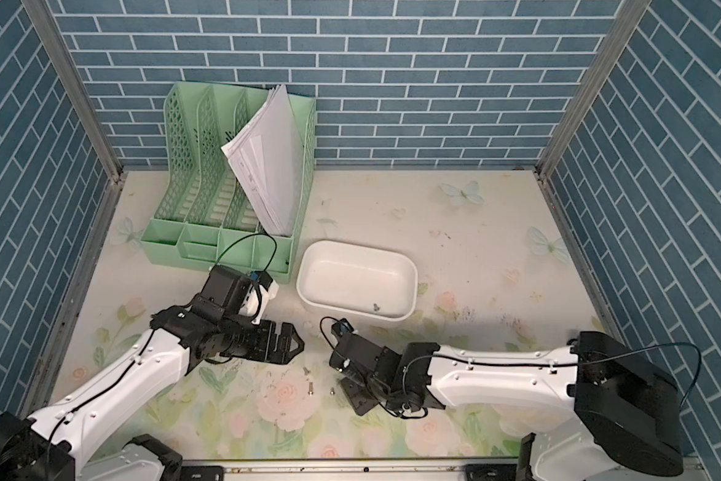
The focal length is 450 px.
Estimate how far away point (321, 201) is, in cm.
116.0
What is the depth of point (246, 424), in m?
0.826
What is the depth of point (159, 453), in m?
0.656
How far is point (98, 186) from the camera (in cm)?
119.6
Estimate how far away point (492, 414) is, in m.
0.837
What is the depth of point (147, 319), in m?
0.952
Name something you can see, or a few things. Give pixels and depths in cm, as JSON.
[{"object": "white paper stack", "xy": [266, 157], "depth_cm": 92.7}]
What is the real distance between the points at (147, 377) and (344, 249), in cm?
55.5
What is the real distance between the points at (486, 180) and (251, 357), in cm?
81.4
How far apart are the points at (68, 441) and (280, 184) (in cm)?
63.3
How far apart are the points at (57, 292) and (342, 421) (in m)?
0.670
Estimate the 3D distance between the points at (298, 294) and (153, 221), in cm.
37.1
